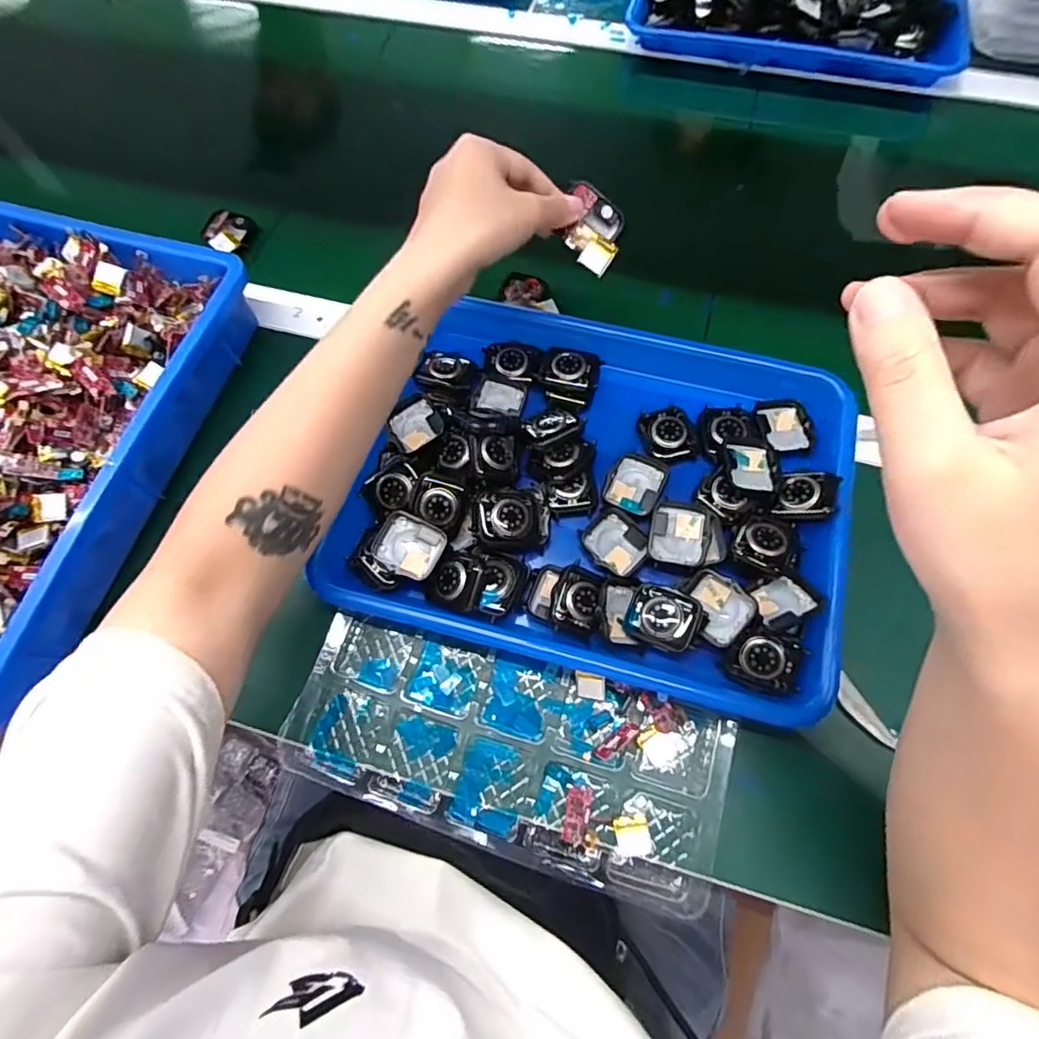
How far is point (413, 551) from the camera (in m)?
0.356
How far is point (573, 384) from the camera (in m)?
0.402
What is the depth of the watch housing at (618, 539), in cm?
37.2
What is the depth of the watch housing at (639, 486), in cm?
38.7
